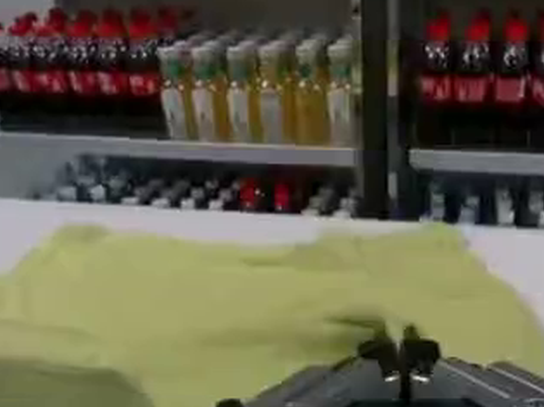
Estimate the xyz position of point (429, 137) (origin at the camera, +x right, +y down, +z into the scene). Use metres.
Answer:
(0.310, -0.132, 1.101)

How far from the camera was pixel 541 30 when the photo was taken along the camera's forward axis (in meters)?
0.992

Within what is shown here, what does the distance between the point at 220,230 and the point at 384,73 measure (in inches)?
19.14

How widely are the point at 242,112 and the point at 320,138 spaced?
0.553 ft

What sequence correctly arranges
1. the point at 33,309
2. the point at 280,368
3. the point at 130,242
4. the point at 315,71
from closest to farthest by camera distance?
1. the point at 280,368
2. the point at 33,309
3. the point at 130,242
4. the point at 315,71

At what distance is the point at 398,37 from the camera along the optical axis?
3.182 feet

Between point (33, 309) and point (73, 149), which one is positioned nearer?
point (33, 309)

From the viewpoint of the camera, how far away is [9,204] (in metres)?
0.792

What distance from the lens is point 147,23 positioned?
1297 mm

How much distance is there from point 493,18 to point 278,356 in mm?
1042

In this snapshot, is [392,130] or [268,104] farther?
[268,104]

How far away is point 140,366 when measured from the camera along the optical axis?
0.439 m

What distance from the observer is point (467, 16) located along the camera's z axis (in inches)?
48.38

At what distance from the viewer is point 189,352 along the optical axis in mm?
449

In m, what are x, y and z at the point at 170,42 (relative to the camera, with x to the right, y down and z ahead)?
(-0.207, -0.341, 1.296)

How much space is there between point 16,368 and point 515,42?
3.173 ft

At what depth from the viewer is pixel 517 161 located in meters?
1.023

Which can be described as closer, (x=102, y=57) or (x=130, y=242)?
(x=130, y=242)

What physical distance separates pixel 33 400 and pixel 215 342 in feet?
0.477

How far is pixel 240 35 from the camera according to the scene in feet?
4.403

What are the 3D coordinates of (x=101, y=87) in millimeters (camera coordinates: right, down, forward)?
(-349, -243, 1308)

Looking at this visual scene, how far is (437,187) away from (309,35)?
0.454 meters

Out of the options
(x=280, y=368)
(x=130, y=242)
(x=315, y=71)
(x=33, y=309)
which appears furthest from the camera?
(x=315, y=71)
